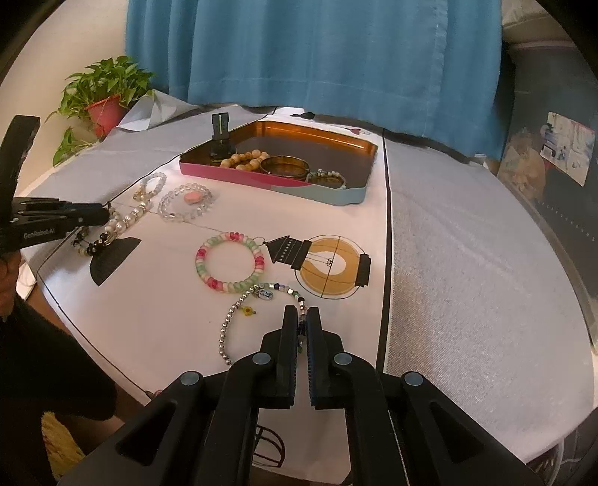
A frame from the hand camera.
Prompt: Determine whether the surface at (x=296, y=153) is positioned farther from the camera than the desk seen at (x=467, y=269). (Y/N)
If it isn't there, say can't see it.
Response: Y

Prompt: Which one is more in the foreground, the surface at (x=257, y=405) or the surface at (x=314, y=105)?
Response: surface at (x=257, y=405)

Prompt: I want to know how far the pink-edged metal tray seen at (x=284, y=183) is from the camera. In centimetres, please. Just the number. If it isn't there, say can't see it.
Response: 22.6

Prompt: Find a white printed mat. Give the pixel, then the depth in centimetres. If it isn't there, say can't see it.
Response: (x=157, y=310), 12.4 cm

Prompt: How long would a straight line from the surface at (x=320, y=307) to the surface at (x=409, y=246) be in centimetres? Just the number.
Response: 10.7

